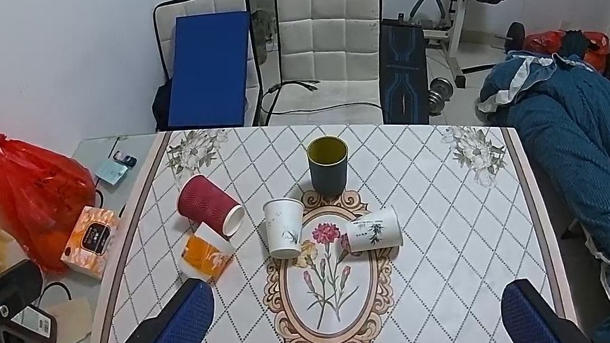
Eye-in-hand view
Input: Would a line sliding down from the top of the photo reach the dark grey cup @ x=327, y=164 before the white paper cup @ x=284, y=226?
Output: yes
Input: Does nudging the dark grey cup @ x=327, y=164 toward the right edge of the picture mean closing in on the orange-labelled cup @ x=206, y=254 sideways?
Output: no
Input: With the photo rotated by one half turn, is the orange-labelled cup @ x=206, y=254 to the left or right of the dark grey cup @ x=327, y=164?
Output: right
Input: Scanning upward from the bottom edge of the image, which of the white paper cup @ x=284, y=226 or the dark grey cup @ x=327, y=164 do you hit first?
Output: the white paper cup
